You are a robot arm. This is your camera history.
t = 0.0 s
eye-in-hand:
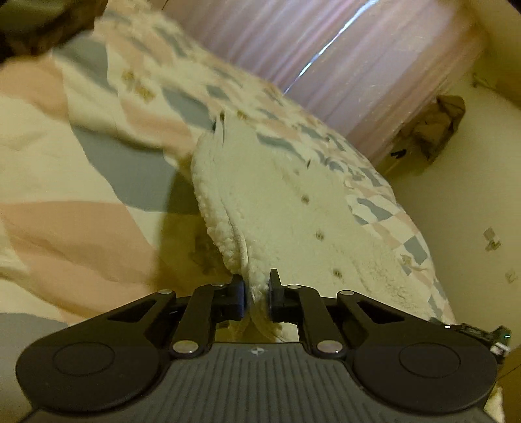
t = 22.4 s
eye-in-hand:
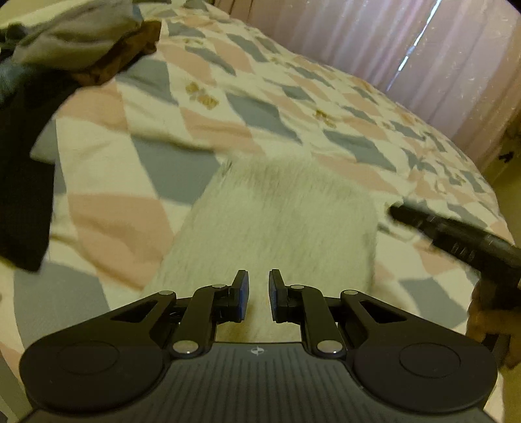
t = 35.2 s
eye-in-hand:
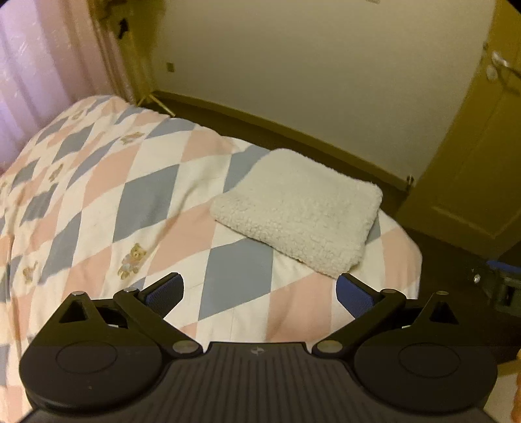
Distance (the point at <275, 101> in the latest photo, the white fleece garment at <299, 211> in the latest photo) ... 1204 mm
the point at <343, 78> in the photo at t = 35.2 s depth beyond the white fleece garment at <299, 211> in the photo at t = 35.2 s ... 613 mm
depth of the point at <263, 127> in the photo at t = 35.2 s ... 1575 mm
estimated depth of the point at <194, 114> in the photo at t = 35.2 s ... 1682 mm
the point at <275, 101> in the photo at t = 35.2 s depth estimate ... 1375 mm
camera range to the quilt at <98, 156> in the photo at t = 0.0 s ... 220 mm
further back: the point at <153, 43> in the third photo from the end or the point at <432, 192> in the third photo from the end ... The point at <432, 192> in the third photo from the end
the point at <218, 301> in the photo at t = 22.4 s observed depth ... 97 mm
